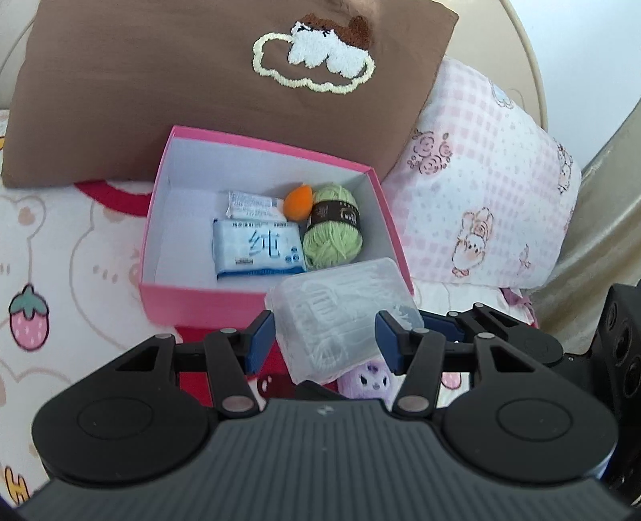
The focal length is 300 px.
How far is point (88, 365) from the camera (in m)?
0.220
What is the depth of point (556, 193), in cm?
55.6
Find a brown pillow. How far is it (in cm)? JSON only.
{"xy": [110, 73], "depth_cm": 24.2}
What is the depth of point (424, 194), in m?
0.459
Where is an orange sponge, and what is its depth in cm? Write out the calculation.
Location: (297, 209)
Edge pixels: (295, 221), (300, 186)
Span in the image = sqrt((300 - 295)^2 + (221 - 186)^2) = 35 px
Physical span ≈ 4.9 cm
Distance from the camera = focal length * physical span / span in the image = 300 * 4.9 / 35 = 42.0 cm
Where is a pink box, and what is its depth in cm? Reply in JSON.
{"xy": [203, 165], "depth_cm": 36.3}
